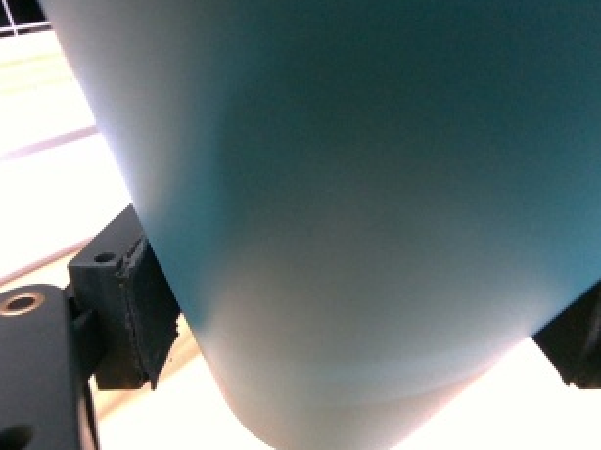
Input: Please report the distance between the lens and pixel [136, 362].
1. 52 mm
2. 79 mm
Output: 2
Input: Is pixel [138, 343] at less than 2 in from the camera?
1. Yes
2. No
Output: 2
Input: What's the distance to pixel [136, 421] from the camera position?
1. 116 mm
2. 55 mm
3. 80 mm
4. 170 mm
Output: 4
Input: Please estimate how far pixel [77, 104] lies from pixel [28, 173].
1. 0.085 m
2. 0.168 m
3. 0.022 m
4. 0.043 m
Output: 1
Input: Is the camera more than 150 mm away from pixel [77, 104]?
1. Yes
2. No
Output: 1
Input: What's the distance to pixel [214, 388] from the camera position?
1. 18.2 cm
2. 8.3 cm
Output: 1
